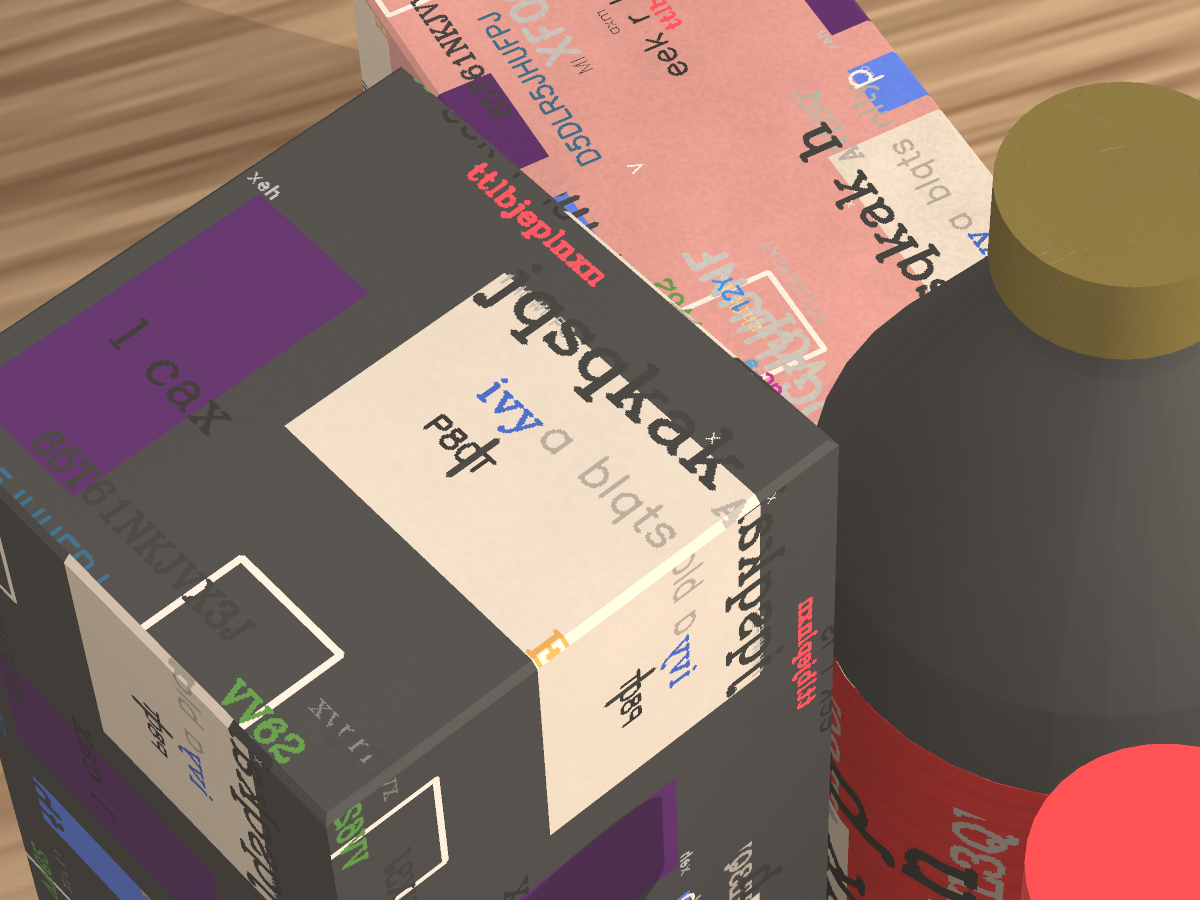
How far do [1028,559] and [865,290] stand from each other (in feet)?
0.376

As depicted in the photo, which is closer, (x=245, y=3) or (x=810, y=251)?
(x=810, y=251)

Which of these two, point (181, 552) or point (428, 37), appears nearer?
point (181, 552)

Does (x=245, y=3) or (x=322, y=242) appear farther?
(x=245, y=3)

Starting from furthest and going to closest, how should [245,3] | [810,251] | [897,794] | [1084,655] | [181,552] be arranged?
[245,3] > [810,251] > [897,794] > [1084,655] > [181,552]

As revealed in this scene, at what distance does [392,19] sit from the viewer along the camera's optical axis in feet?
2.053

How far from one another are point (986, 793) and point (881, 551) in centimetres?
3.5

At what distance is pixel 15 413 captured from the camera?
0.430 metres

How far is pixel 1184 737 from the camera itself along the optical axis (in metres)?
0.495

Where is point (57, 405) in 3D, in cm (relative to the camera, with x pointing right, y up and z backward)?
(-5.6, 0.5, -43.1)

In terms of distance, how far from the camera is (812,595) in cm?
44.4

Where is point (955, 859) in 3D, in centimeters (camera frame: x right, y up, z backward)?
(4.5, -5.2, -52.4)

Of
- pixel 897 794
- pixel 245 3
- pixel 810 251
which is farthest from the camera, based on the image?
pixel 245 3

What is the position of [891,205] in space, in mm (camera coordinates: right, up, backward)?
(42, 35, -601)

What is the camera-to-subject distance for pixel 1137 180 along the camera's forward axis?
1.526 feet

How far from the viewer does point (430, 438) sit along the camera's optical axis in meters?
0.427

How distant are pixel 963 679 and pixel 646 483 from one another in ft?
0.272

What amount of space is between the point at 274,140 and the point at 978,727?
255 mm

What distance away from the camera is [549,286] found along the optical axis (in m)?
0.438

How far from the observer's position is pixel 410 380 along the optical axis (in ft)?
1.415

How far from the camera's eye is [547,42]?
2.041 feet

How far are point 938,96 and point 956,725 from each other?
0.237m

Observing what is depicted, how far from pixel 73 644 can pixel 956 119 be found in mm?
312
